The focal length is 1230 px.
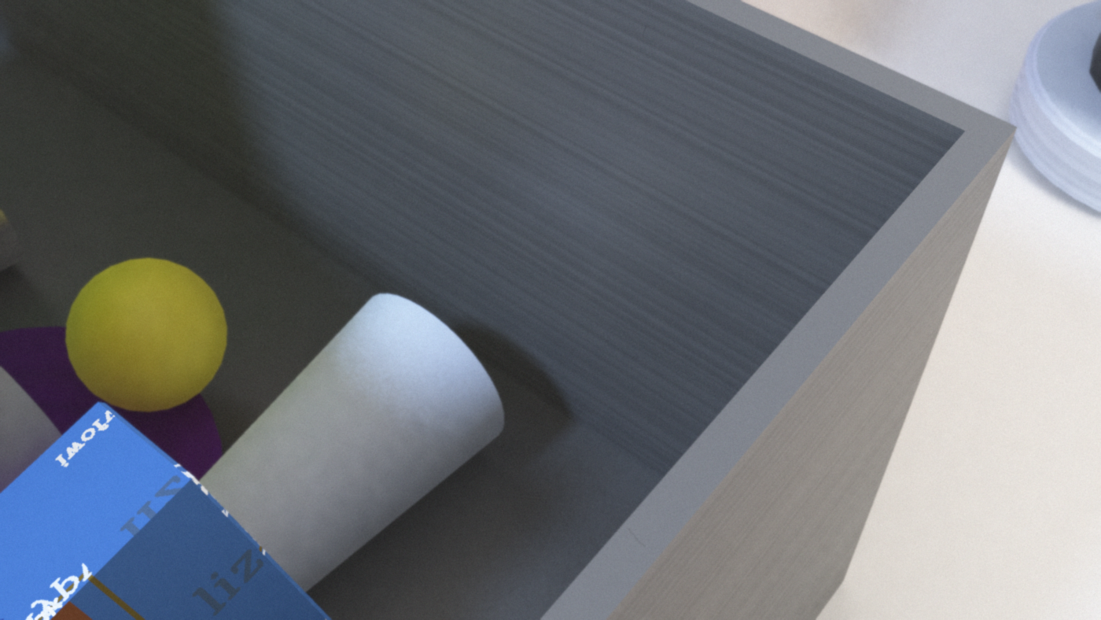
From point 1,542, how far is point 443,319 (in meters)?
0.281

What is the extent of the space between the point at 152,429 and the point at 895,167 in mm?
306

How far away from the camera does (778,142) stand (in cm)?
31.4

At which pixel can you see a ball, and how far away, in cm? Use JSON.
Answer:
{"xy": [146, 334], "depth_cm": 42.9}

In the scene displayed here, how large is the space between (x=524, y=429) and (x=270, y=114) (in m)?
0.161

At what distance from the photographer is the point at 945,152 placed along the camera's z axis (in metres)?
0.281

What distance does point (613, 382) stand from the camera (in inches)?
17.57

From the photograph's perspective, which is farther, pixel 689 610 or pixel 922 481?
pixel 922 481

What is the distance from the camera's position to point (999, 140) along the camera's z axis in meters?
0.272

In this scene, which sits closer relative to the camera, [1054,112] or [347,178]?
[347,178]

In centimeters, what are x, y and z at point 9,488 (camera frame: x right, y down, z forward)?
(-10.7, 3.5, 24.3)

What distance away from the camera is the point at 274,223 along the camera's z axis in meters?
0.555

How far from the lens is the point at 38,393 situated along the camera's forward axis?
486 millimetres

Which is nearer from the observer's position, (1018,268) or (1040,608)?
(1040,608)

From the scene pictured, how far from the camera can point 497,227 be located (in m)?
0.431

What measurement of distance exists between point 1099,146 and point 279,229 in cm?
36.4

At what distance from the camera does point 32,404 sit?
41.3 cm

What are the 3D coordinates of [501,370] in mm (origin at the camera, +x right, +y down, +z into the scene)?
(-20, 24, 500)
